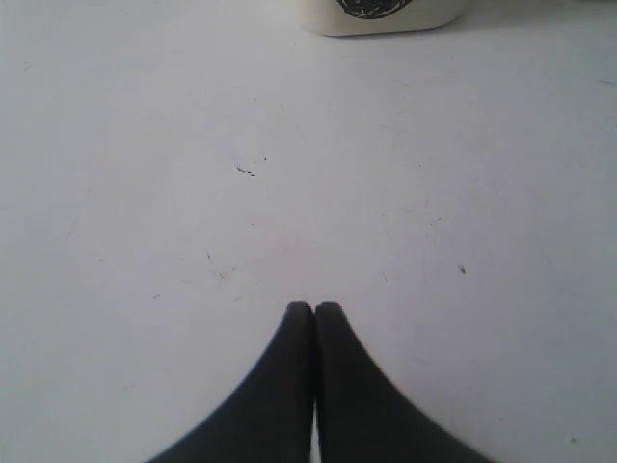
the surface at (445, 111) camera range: 0.340 metres
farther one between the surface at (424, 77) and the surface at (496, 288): the surface at (424, 77)
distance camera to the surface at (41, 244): 0.286 metres
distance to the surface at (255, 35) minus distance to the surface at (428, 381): 0.218 metres
